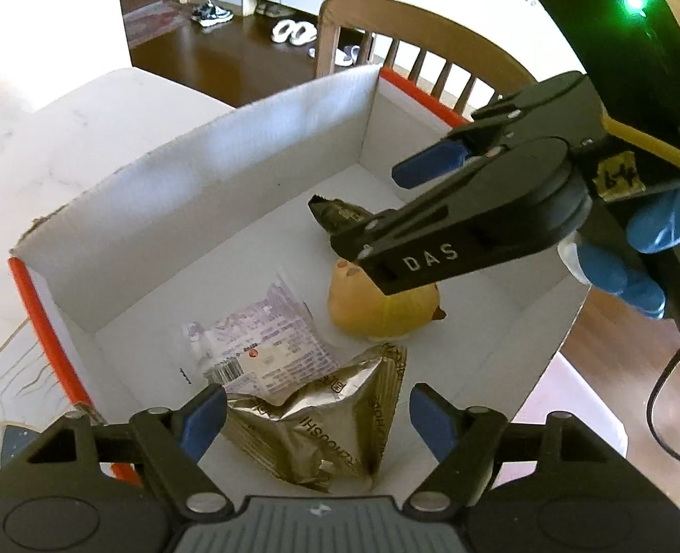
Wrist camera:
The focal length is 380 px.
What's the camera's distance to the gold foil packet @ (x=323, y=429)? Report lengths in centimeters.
17.8 cm
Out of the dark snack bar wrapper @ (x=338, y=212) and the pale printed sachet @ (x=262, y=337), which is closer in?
the pale printed sachet
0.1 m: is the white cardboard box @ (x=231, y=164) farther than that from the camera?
yep
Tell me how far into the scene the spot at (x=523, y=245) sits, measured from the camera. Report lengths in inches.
4.2 in
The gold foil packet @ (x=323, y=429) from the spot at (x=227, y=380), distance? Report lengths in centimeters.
5.9 cm
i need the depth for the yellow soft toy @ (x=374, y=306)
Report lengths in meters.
0.232 m
